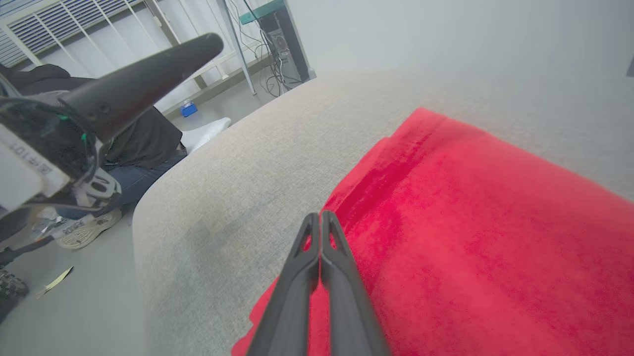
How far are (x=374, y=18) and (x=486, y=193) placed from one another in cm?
73.9

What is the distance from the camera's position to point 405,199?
134mm

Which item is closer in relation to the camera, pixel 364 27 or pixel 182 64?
pixel 182 64

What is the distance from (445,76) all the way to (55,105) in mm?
377

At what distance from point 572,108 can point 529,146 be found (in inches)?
2.64

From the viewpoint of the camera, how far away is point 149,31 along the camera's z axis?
4.324ft

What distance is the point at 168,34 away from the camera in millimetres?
1361

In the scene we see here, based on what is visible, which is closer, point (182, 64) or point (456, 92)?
point (182, 64)

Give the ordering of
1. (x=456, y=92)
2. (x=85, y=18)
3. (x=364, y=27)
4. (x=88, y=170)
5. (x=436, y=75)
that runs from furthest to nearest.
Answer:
(x=85, y=18) > (x=364, y=27) > (x=436, y=75) > (x=456, y=92) > (x=88, y=170)

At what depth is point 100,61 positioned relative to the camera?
49.84 inches

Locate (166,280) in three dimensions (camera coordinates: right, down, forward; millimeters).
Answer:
(-138, 76, 223)

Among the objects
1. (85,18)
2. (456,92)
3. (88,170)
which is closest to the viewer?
(88,170)

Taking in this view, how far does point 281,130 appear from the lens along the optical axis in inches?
14.45

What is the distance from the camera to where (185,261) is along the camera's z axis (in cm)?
23.4

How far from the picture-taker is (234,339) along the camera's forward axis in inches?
6.37

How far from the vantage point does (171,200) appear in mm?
341

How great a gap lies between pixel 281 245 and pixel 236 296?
5.0 cm

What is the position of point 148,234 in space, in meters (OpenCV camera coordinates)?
(-0.206, 0.045, 0.297)

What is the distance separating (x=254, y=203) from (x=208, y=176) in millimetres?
138

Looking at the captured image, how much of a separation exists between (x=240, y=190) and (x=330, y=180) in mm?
116

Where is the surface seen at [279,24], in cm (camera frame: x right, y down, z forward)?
(-18.2, -84.4, 117.2)

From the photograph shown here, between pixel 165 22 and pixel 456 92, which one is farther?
pixel 165 22

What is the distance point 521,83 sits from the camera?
248 millimetres
